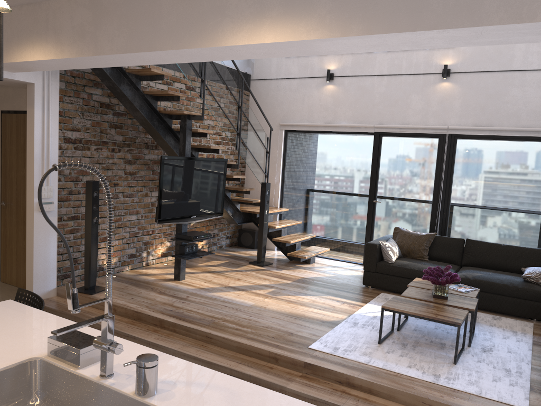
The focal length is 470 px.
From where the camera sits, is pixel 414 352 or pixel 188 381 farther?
pixel 414 352

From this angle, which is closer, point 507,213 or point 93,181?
point 93,181

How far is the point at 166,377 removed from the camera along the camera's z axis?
180 cm

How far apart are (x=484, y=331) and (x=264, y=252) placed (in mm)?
3215

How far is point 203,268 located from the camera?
254 inches

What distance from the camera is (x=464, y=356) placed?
396 centimetres

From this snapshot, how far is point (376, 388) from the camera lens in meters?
3.39

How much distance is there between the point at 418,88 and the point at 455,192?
1.56 meters

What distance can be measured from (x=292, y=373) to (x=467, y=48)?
4.99 metres

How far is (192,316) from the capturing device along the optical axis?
451 cm

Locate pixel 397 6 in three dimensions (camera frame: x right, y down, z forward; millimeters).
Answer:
(624, -1003, 2309)

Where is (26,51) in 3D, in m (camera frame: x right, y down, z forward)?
(-1.98, -1.29, 3.80)

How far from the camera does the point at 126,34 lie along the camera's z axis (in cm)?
323

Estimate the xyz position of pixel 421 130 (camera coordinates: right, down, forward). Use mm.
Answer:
(2140, -1126, 6648)

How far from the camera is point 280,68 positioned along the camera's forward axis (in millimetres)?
7645

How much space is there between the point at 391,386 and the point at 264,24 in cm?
258

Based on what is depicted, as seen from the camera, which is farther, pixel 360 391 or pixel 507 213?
pixel 507 213

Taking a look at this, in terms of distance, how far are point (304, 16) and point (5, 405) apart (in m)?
2.30

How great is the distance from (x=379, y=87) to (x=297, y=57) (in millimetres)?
1471

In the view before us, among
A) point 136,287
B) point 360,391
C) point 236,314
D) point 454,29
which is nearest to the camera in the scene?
point 454,29

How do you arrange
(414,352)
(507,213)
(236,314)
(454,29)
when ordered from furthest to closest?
(507,213) → (236,314) → (414,352) → (454,29)

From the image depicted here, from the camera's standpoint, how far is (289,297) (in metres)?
5.33

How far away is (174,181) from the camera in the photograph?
5.22 m
